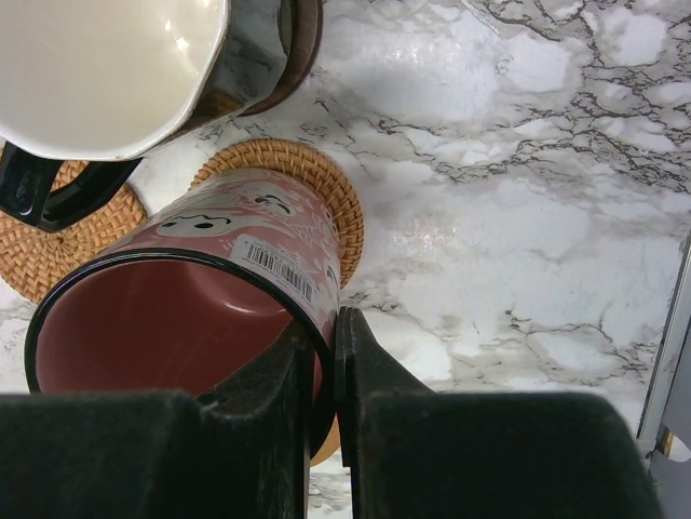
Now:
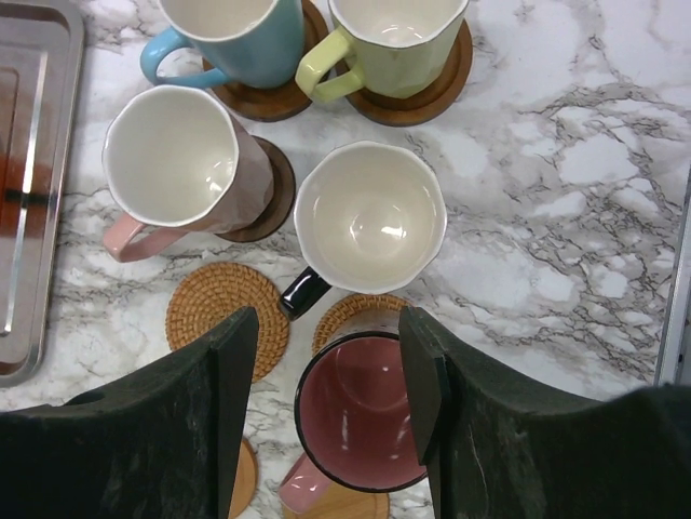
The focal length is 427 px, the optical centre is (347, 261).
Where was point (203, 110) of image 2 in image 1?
out of view
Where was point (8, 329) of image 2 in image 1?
out of view
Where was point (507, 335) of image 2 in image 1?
[469, 165]
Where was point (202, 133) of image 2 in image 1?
out of view
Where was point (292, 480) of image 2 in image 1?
hidden
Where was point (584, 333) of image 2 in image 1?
[590, 137]
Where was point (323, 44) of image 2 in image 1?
out of view
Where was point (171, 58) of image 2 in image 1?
out of view
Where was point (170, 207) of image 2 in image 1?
out of view
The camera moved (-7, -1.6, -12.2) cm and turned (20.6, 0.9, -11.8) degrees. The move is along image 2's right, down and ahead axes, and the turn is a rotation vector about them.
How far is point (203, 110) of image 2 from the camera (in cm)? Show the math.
Match in image 1: out of view, so can't triangulate
Estimated depth ≈ 25.5 cm
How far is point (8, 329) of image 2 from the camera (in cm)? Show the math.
Match in image 1: out of view, so can't triangulate
Estimated depth ≈ 38.3 cm
